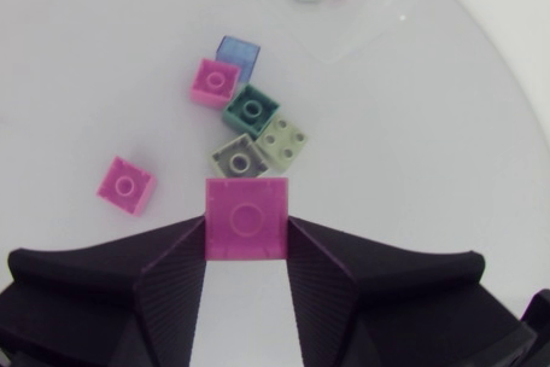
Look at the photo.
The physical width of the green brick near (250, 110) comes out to 3.2 cm.
